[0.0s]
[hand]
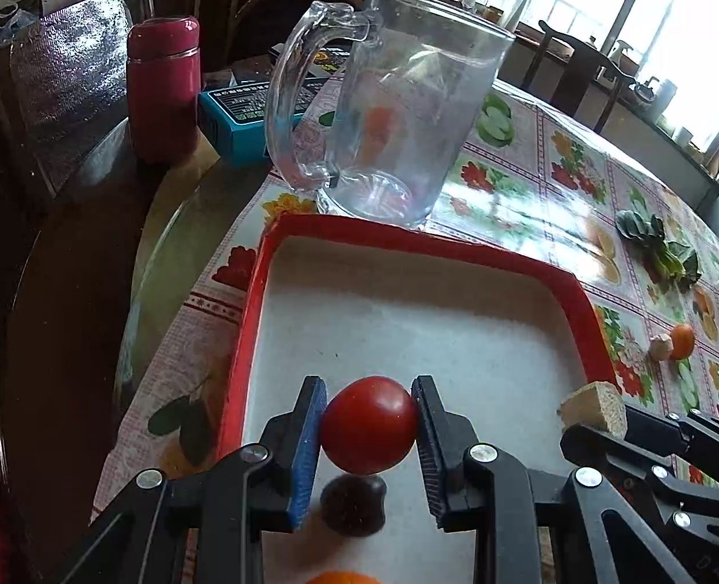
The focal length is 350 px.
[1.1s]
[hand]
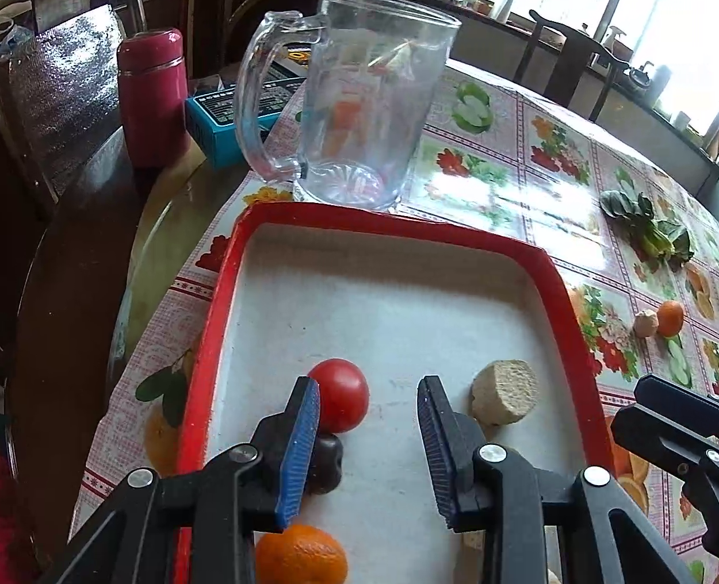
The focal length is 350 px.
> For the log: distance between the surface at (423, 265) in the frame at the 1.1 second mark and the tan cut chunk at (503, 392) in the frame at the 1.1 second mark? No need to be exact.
Roughly 10cm
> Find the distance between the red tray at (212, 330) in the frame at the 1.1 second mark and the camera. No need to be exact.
Roughly 15cm
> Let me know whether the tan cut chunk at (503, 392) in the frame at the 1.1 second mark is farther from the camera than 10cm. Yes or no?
Yes
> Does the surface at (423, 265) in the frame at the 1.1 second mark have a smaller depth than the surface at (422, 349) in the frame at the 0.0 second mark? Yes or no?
No
